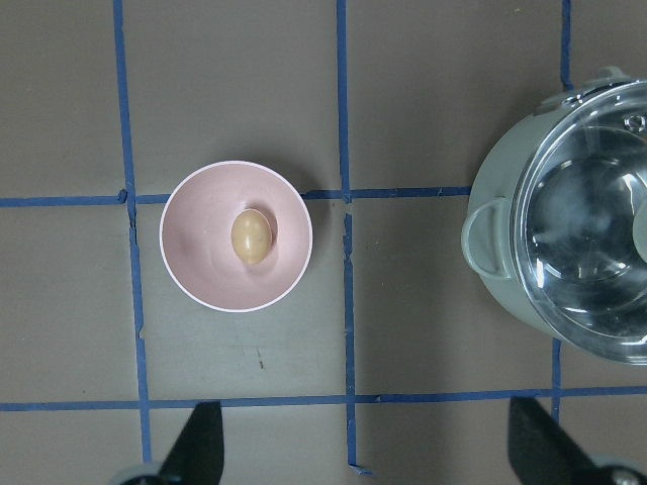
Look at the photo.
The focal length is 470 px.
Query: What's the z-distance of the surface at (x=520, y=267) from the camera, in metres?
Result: Maybe 0.394 m.
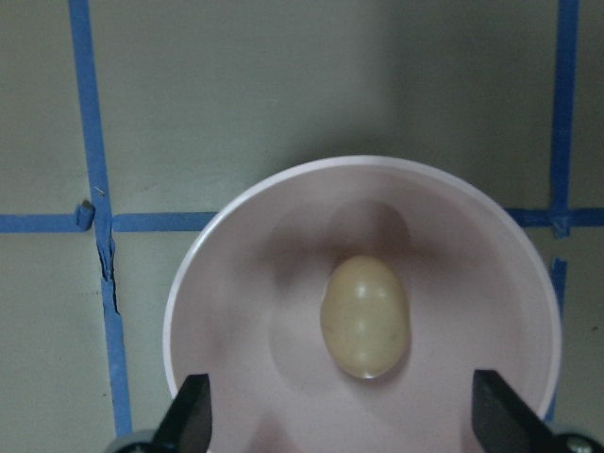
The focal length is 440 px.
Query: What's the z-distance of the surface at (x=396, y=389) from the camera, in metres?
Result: Maybe 0.223 m.
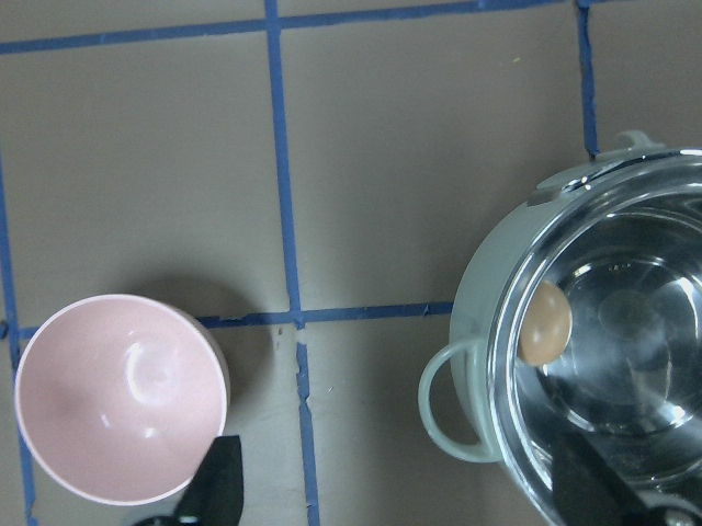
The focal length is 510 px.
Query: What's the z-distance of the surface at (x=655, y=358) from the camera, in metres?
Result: Maybe 0.366 m.
